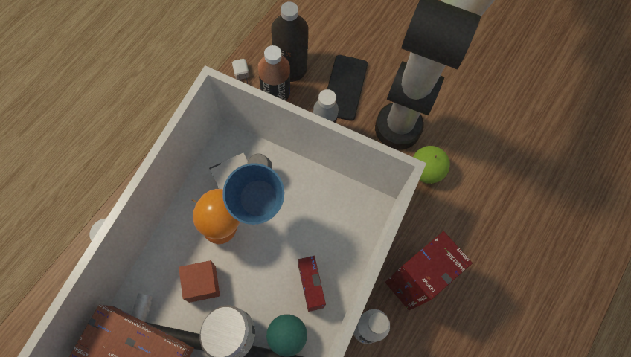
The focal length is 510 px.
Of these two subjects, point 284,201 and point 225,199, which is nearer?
point 225,199

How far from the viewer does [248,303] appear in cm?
89.2

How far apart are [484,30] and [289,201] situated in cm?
57.0

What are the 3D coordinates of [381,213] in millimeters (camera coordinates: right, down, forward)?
(123, 66, 956)

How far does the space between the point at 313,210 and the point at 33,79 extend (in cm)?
149.7

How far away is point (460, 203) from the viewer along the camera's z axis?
0.972m

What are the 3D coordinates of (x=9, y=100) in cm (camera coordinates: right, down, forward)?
(-113.1, -29.0, 189.4)

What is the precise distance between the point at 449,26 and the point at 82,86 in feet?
5.521

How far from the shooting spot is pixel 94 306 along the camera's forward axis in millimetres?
826

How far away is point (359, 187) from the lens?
97.2 centimetres

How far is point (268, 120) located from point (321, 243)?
0.241 m

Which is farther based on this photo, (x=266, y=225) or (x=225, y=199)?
(x=266, y=225)

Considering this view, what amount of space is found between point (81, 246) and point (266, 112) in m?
0.411

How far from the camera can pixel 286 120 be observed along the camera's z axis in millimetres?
876

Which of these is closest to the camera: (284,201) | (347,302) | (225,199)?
(225,199)

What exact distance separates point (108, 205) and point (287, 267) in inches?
13.82

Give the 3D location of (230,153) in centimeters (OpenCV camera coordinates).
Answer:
(-16.4, -4.8, 98.7)

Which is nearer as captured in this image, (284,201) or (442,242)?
(442,242)

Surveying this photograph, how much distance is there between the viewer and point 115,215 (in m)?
0.767

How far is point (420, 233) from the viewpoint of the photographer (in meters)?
0.949

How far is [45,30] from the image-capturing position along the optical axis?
200.1 cm

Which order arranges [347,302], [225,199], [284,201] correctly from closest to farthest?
[225,199], [347,302], [284,201]

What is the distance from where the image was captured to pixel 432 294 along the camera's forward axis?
753 millimetres
